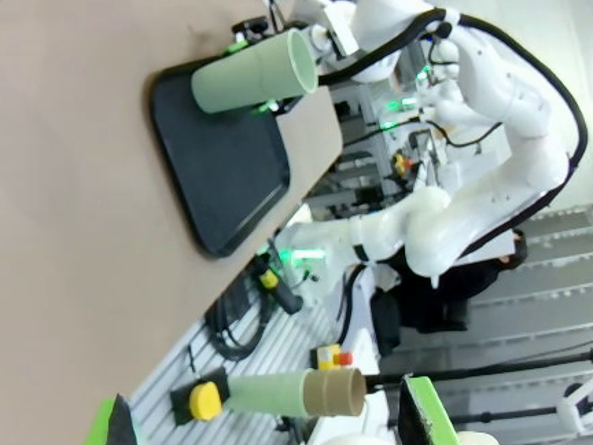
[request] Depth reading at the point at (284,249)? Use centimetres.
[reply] 118.2 cm
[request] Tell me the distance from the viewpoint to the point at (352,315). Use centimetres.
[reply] 146.7 cm
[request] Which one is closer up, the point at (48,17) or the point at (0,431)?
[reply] the point at (0,431)
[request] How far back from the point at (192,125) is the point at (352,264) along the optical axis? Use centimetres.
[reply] 59.2 cm
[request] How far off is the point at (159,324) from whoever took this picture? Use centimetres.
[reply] 54.2 cm
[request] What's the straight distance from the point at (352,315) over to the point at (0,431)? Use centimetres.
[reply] 121.0 cm
